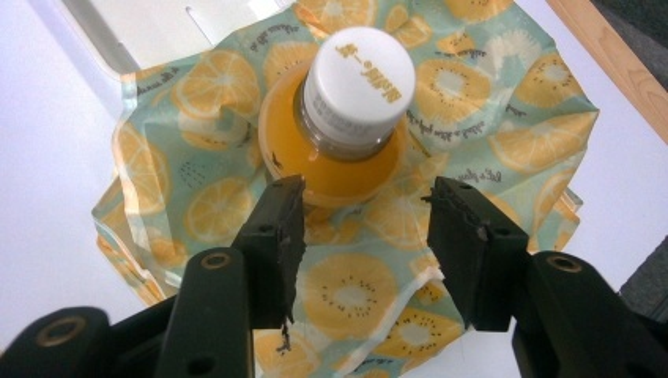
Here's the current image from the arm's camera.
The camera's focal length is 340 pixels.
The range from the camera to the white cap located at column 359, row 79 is 3.6 inches.
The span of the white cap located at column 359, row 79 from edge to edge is 1.1 inches.
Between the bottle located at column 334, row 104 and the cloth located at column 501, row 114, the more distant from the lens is the cloth.
